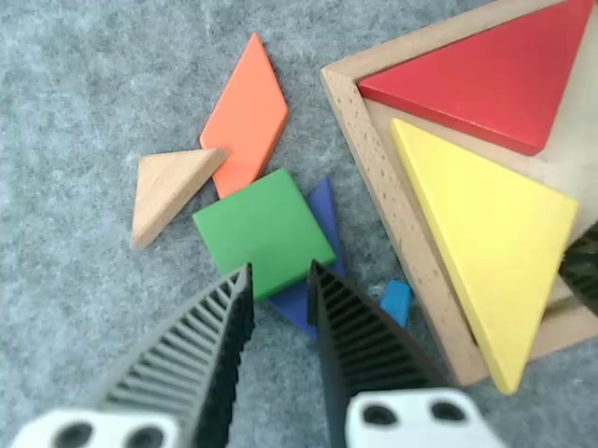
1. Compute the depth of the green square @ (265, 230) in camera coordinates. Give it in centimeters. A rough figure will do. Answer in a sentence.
In this image, the depth of the green square @ (265, 230) is roughly 14 centimeters.
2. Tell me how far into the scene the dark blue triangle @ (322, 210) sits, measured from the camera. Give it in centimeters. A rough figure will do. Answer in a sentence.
In camera coordinates, the dark blue triangle @ (322, 210) has a depth of 15 centimeters.
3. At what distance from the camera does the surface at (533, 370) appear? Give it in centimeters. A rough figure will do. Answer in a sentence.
The z-distance from the camera to the surface at (533, 370) is 14 centimeters.
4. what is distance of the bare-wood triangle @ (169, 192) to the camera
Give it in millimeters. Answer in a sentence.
The z-distance from the camera to the bare-wood triangle @ (169, 192) is 151 millimeters.
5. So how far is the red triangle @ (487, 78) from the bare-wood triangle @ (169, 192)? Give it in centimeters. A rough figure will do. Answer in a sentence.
The straight-line distance between the red triangle @ (487, 78) and the bare-wood triangle @ (169, 192) is 12 centimeters.
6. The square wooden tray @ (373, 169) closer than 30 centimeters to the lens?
Yes
